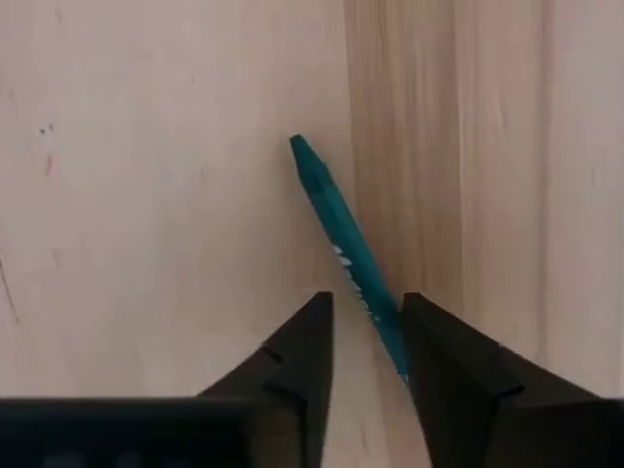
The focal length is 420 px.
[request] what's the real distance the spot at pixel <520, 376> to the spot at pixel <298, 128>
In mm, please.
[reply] 76
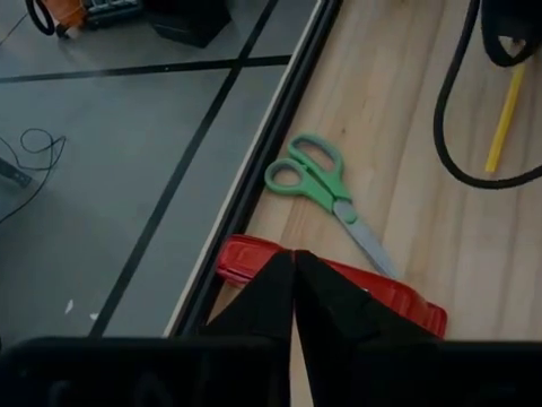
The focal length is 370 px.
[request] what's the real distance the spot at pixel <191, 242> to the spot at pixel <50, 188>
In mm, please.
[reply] 1195
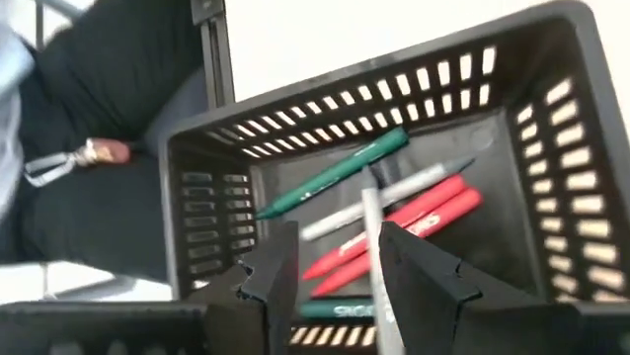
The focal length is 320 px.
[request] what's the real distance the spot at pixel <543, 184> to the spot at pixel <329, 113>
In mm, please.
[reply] 83
